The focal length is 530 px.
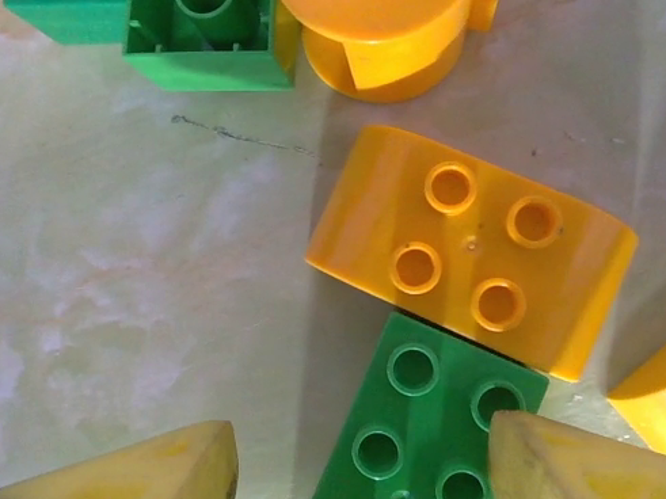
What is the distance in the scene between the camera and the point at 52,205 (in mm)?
133

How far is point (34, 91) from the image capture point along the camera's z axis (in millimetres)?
135

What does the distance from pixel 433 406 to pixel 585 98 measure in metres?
0.075

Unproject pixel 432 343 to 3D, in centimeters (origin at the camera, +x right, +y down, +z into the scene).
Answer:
(1.8, 1.7, 9.8)

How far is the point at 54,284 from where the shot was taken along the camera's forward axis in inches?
5.17

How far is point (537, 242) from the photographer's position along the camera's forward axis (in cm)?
9.3

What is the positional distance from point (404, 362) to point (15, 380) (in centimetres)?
9.7

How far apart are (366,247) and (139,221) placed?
60 millimetres

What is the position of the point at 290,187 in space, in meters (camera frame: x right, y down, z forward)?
(-0.010, -0.014, 0.123)

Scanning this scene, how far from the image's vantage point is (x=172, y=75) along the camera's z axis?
0.376 ft

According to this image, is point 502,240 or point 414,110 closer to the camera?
point 502,240

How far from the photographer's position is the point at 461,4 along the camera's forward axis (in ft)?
0.294

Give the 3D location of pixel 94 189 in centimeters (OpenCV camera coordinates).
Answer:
(-5.8, -1.5, 13.1)

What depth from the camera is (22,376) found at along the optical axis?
0.430 feet

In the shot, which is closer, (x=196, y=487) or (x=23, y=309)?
(x=196, y=487)

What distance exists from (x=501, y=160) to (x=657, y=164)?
0.033m

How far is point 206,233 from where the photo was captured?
0.413ft

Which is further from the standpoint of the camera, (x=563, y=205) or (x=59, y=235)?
(x=59, y=235)

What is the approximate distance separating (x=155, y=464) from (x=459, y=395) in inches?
2.07

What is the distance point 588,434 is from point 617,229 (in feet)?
0.127

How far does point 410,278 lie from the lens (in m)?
0.098

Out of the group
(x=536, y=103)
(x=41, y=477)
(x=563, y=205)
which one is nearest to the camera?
(x=41, y=477)

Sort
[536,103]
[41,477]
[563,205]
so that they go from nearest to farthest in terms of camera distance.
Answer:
[41,477] < [563,205] < [536,103]
